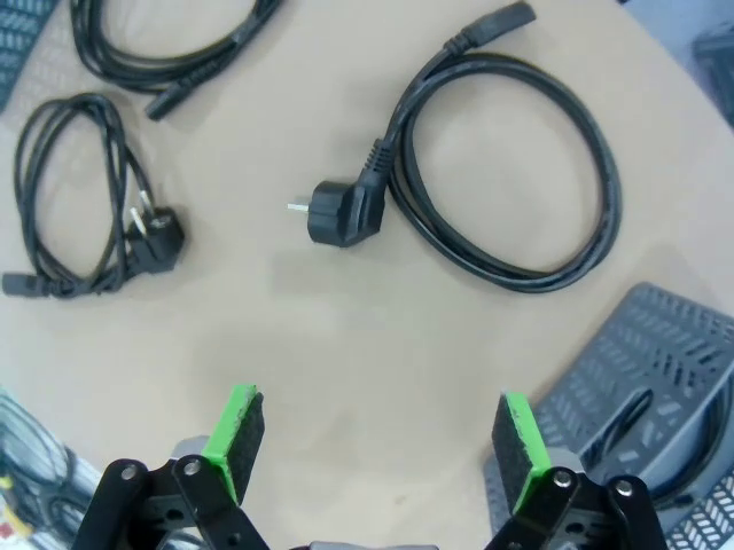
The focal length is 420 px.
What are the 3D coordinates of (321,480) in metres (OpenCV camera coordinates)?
(-0.041, 0.159, 0.309)

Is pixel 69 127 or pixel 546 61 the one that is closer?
pixel 546 61

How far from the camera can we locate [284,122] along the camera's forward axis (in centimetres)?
24.2

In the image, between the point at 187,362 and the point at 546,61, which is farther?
the point at 187,362

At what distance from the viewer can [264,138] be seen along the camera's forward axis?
245 millimetres

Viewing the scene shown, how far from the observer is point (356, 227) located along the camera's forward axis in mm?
224

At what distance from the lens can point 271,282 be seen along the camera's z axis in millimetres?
268

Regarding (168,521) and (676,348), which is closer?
(168,521)

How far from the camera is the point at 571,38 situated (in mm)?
217

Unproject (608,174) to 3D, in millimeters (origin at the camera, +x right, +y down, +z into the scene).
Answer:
(149, -68, 228)

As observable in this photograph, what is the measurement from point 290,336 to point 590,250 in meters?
0.207

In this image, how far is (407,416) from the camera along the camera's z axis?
0.947 ft

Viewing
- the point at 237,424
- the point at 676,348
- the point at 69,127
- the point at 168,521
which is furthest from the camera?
the point at 69,127

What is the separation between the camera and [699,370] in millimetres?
160

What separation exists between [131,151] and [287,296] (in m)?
0.150

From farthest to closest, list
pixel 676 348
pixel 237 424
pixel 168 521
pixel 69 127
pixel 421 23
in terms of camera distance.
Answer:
pixel 69 127, pixel 421 23, pixel 676 348, pixel 237 424, pixel 168 521

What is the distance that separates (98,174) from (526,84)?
0.994ft

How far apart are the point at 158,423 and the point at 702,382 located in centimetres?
37.8

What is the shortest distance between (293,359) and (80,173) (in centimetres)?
21.6

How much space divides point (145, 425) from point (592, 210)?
38.4 centimetres

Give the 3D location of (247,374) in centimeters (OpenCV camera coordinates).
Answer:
(-9.0, 6.6, 28.7)

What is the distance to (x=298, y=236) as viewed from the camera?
0.851 ft

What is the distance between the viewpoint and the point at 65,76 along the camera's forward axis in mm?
235
